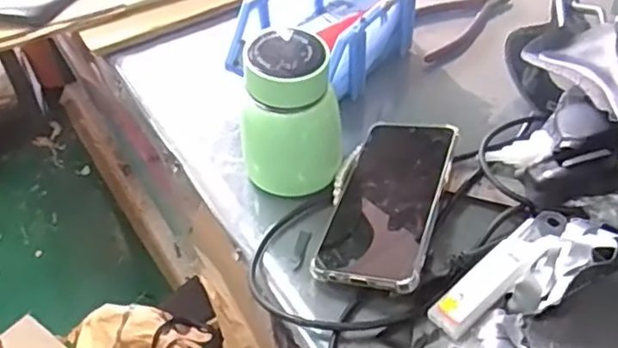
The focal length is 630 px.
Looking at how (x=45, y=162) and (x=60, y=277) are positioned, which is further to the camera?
(x=45, y=162)

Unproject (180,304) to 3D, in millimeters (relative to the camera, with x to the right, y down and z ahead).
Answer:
(-249, 252, 1227)

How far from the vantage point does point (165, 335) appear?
0.97 meters

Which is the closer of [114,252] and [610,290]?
[610,290]

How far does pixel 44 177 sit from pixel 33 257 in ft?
0.97

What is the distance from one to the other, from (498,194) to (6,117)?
166.2 cm

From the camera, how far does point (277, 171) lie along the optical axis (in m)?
0.53

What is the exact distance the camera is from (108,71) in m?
0.69

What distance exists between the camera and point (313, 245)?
483 mm

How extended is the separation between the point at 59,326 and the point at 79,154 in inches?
21.90

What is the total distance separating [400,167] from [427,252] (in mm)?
84

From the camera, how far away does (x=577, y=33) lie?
596 millimetres

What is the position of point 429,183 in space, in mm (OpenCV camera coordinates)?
(93, 8, 487)

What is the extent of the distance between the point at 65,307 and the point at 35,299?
3.08 inches

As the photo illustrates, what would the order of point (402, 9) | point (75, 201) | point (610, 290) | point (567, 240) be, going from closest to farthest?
point (610, 290) < point (567, 240) < point (402, 9) < point (75, 201)

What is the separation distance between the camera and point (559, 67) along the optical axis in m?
0.53

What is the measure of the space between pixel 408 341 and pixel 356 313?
0.04 m

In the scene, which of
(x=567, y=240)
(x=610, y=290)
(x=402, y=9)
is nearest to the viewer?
(x=610, y=290)

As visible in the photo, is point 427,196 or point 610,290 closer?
point 610,290

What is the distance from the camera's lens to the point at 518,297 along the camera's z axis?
0.42 m

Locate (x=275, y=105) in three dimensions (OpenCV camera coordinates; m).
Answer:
(-0.025, -0.052, 0.480)

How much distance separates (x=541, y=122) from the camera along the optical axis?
553 mm

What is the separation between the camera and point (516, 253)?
44.3 centimetres
